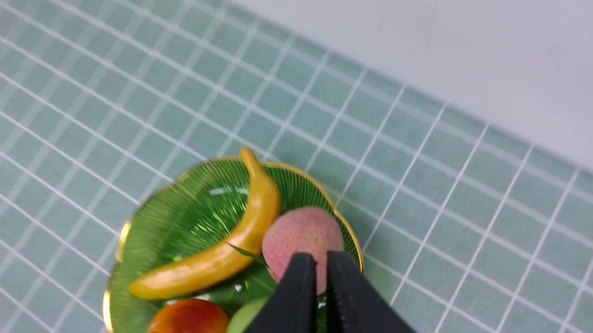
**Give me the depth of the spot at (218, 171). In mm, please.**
441

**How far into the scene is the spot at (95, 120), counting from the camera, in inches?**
20

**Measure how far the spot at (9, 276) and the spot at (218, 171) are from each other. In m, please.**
0.28

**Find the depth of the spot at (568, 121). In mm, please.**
363

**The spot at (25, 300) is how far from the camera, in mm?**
467

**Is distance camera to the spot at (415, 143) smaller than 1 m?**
yes

